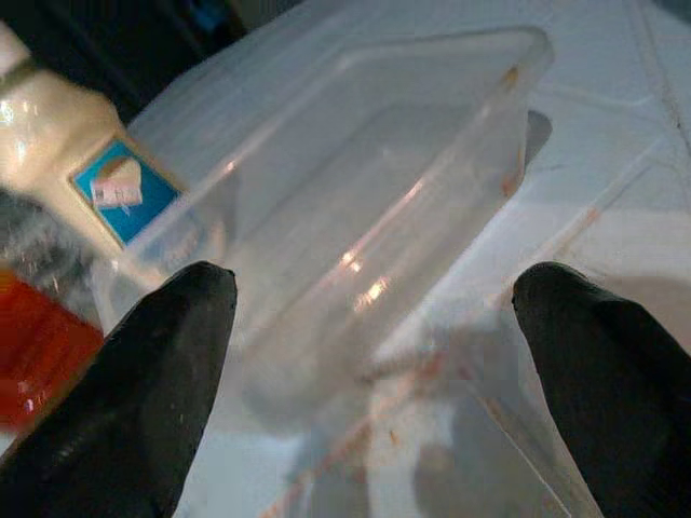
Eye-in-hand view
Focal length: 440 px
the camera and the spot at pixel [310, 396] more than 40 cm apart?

nope

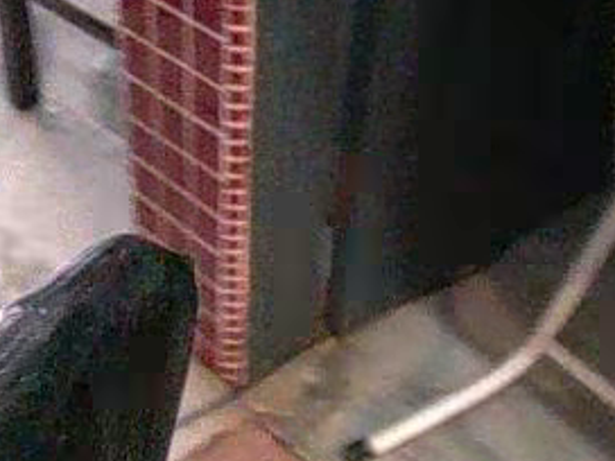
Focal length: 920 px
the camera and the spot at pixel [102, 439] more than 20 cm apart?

nope

